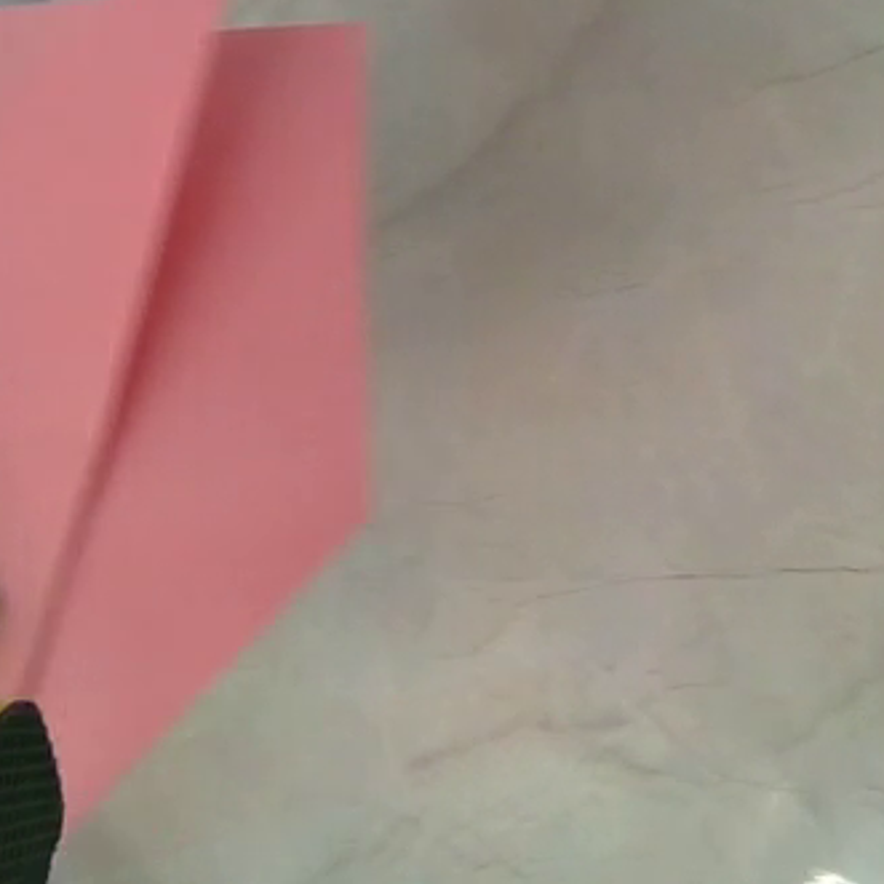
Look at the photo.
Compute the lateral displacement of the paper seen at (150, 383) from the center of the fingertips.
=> 6.3 cm to the left, roughly.
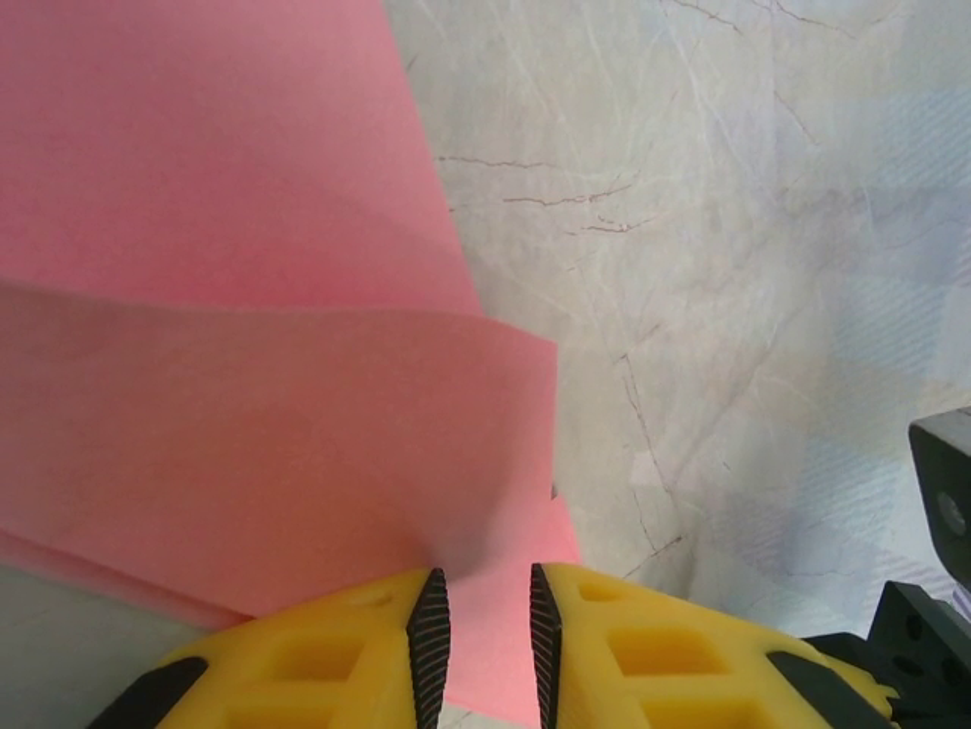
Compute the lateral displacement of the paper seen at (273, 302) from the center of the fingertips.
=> 2.4 cm to the left, roughly.
